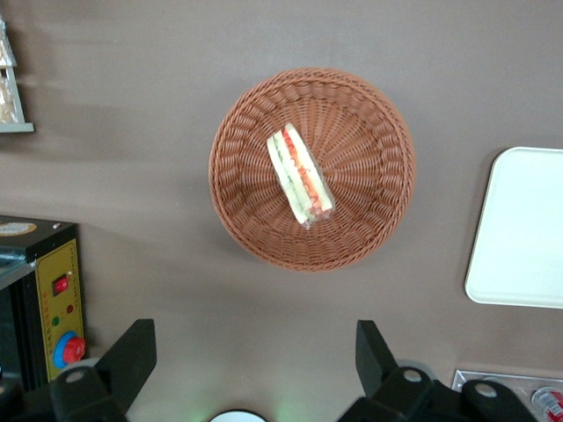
- How much up-down offset separates the basket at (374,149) from the TCP's approach line in the tool frame?
- up by 0.091 m
- Relative to my fingertips, how far to the side is the basket?
- right by 0.151 m
- how far till the fingertips are even with the basket
- 0.371 m
